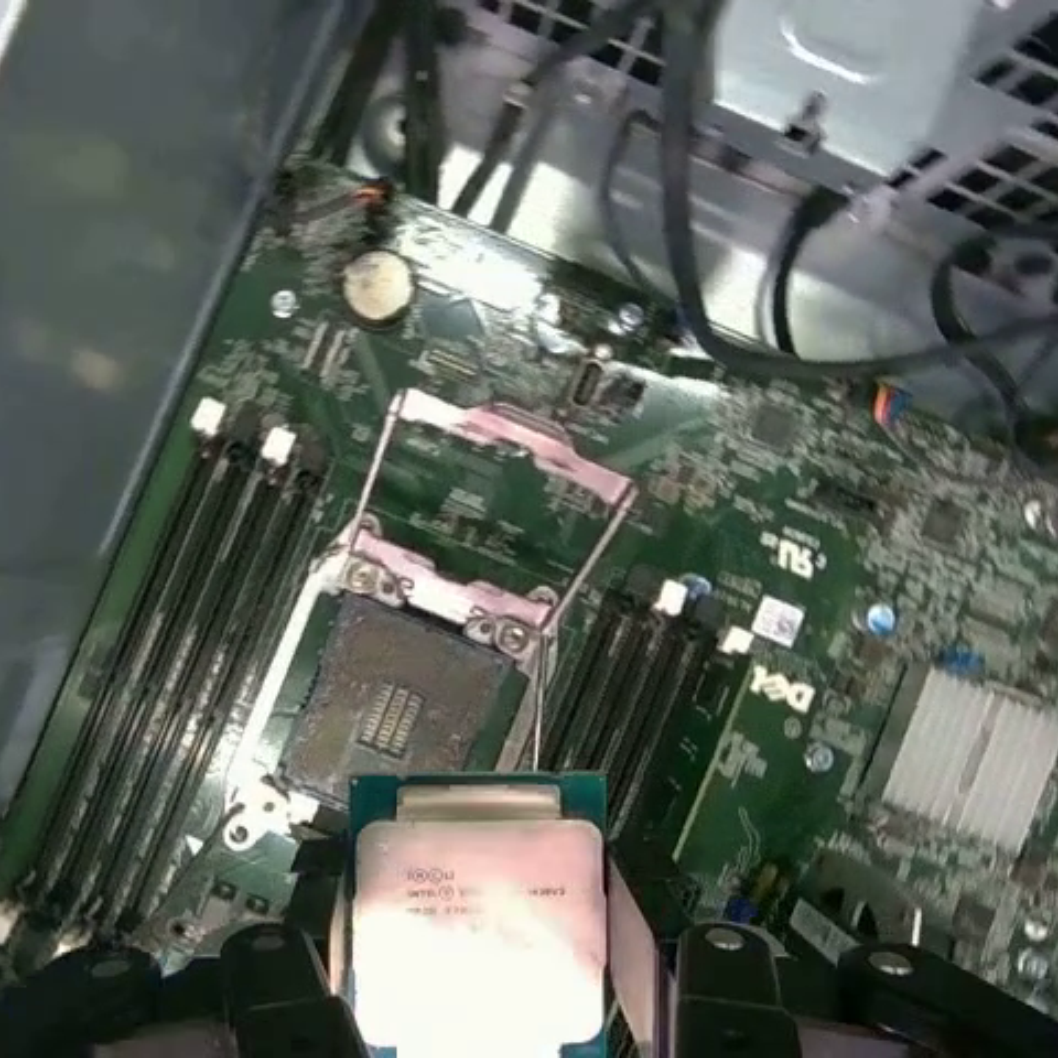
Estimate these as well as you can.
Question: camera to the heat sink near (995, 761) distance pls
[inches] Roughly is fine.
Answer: 10

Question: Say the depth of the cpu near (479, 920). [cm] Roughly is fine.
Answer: 14

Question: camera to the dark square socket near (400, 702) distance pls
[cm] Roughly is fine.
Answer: 25

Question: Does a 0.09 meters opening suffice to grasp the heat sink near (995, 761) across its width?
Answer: Yes.

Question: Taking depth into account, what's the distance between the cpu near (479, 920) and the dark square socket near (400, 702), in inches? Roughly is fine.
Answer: 4

